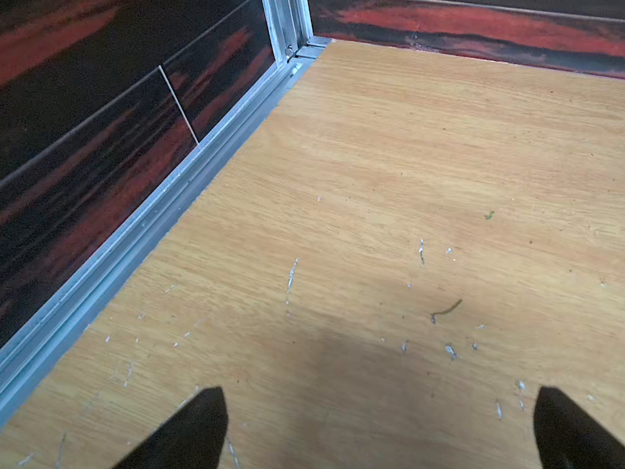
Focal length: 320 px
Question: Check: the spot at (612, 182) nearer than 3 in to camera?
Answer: No

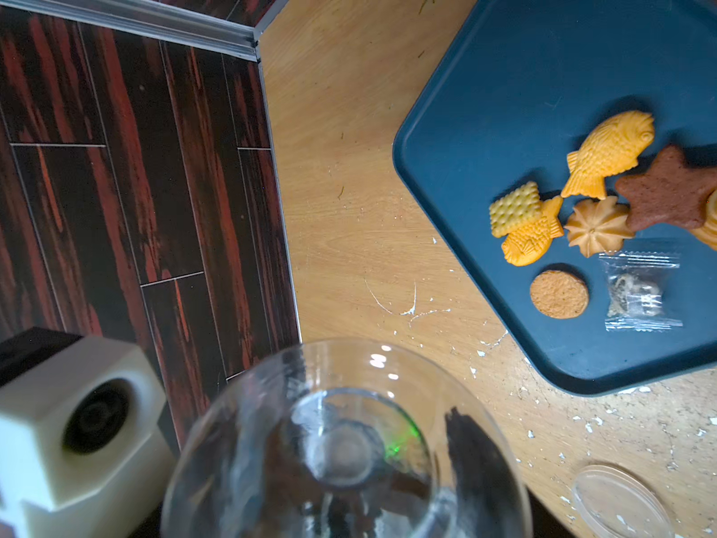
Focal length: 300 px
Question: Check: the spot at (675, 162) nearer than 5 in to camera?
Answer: No

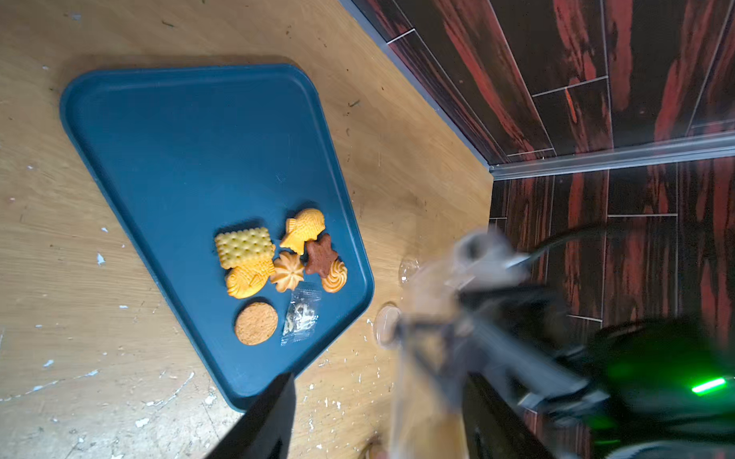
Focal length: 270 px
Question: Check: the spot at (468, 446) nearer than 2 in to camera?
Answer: No

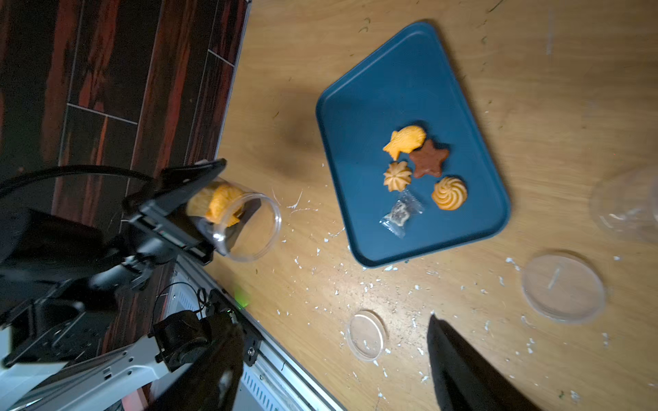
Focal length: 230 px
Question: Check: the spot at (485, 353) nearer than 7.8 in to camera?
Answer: No

